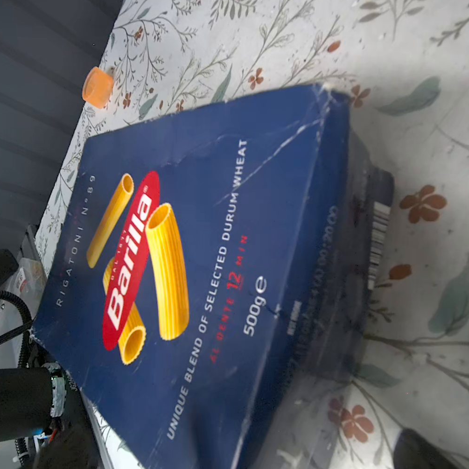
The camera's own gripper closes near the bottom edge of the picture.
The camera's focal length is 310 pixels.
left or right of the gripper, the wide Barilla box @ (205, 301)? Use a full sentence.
With respect to the fingers, the wide Barilla box @ (205, 301) is located on the left.
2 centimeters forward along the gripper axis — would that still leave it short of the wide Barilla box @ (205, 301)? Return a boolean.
true
